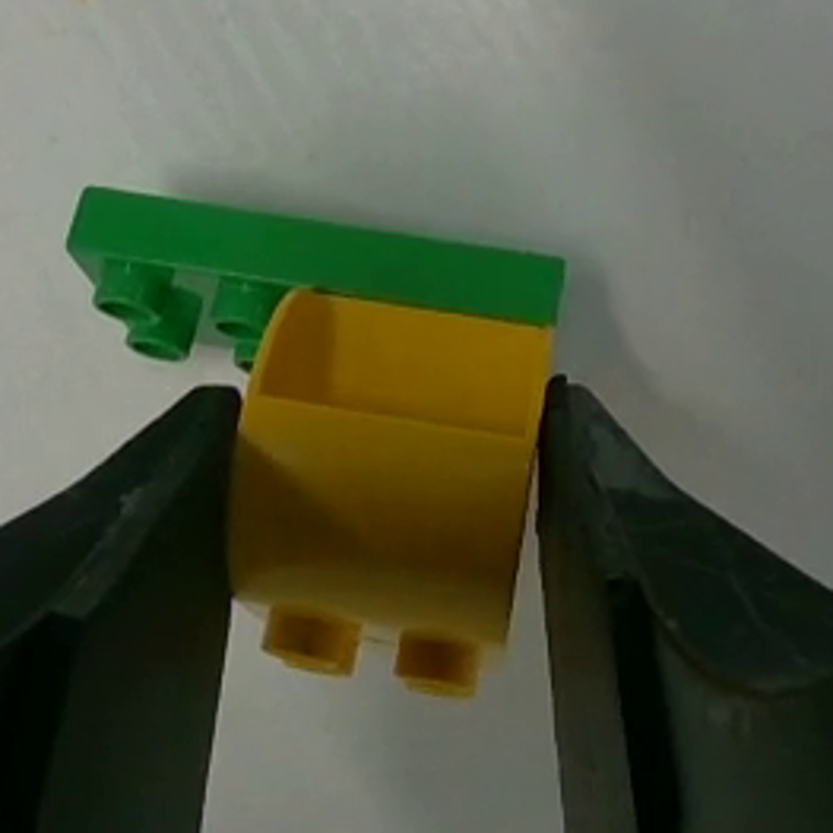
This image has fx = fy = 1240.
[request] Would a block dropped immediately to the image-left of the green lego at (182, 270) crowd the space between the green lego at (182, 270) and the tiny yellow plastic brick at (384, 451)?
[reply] no
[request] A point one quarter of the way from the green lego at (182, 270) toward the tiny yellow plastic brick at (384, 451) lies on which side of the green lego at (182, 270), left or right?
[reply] right
